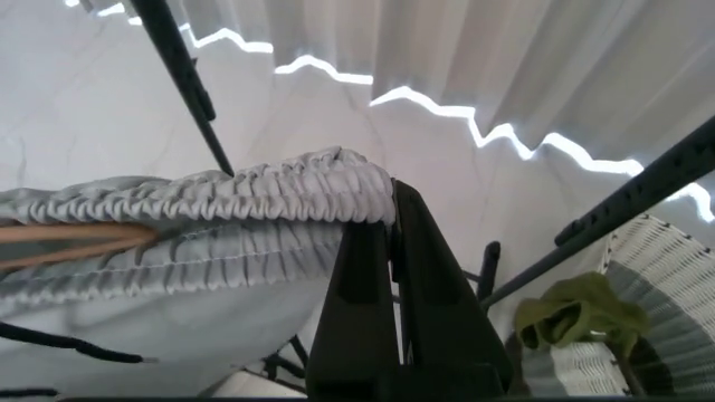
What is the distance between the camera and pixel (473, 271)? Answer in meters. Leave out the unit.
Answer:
1.064
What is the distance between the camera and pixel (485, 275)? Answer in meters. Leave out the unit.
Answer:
1.043
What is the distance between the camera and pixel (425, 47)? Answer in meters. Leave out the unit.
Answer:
1.143
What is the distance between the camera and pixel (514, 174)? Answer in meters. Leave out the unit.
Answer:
1.207
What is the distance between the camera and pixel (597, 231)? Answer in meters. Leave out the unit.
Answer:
0.533
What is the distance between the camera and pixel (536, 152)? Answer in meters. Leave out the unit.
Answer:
1.238
